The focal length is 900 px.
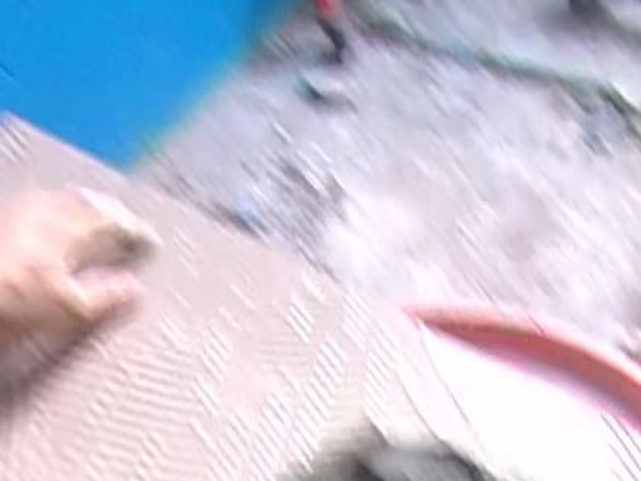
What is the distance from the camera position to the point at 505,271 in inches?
45.00

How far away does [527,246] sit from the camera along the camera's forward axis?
1.153 metres

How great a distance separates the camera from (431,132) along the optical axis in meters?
1.394

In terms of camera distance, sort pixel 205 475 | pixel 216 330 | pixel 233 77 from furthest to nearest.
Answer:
pixel 233 77 > pixel 216 330 > pixel 205 475

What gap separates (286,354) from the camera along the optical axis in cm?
55.1

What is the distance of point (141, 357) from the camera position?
1.793 feet

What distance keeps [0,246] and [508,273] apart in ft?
2.446

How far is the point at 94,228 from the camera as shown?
1.882 ft

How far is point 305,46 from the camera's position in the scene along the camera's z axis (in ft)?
4.814

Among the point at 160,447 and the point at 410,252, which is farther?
the point at 410,252

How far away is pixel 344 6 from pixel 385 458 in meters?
1.195

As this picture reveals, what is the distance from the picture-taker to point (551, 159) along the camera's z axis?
128.2 centimetres

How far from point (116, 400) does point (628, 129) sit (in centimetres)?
102.4

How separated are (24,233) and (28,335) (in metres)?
0.058

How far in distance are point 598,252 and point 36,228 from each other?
829mm

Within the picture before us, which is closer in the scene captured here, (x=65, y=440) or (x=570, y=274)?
(x=65, y=440)

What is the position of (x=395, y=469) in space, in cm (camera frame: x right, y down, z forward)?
(3.6, 10.9, 43.0)

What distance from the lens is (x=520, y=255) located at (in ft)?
3.774

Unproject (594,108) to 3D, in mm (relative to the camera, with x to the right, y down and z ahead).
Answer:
(422, -203, 1359)

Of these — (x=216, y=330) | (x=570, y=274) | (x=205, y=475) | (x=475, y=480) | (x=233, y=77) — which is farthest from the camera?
(x=233, y=77)

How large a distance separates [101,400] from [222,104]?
897 mm

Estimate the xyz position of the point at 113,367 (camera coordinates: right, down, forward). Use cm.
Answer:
(-12.0, 7.4, 54.6)

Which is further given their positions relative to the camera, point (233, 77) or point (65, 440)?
point (233, 77)
